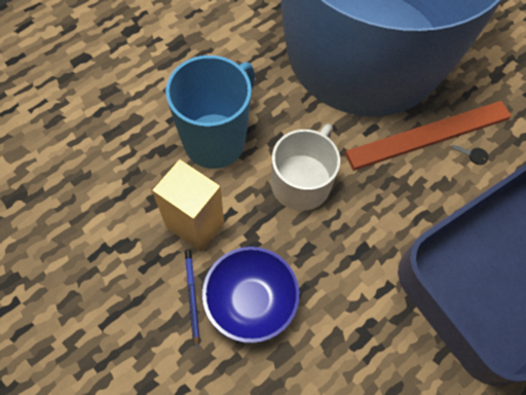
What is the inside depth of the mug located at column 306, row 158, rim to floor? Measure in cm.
5.5 centimetres
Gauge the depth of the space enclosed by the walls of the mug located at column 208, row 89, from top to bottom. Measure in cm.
10.2 centimetres
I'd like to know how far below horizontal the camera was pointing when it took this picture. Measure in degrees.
66 degrees
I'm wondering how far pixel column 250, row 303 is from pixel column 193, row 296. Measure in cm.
6.1 centimetres
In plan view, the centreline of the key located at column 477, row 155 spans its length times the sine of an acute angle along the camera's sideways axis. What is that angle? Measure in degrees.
60 degrees
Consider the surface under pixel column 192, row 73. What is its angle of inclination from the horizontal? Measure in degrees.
88 degrees
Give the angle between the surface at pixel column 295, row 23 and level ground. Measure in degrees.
86 degrees
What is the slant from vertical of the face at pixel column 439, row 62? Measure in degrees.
4 degrees
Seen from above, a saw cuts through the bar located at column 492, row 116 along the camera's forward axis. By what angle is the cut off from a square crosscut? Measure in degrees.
20 degrees
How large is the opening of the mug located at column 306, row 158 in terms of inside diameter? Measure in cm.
7.0 centimetres
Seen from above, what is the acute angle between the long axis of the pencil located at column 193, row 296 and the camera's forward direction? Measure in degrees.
12 degrees
